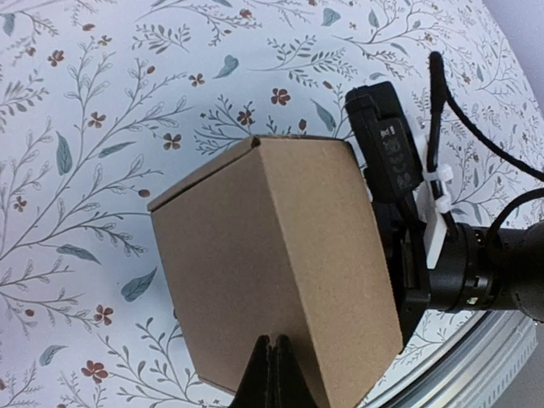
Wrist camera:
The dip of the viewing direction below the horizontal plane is 73 deg.
